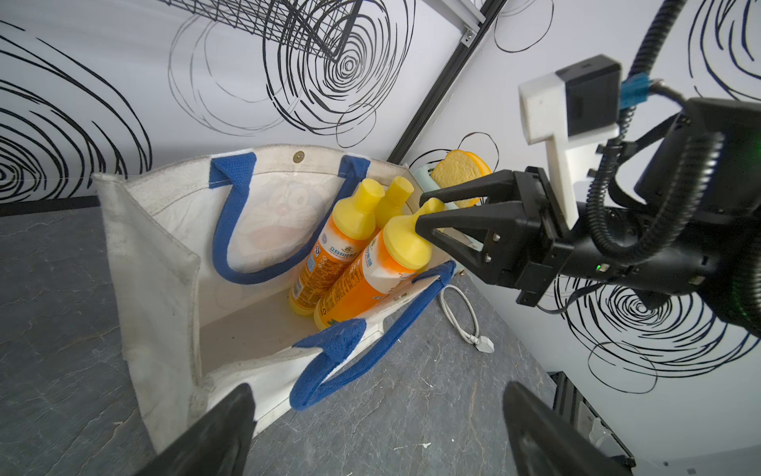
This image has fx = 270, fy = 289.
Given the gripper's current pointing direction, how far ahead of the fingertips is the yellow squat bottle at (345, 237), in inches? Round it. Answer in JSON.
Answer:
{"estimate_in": 8}
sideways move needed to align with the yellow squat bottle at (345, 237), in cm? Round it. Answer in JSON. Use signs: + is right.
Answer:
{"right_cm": -4}
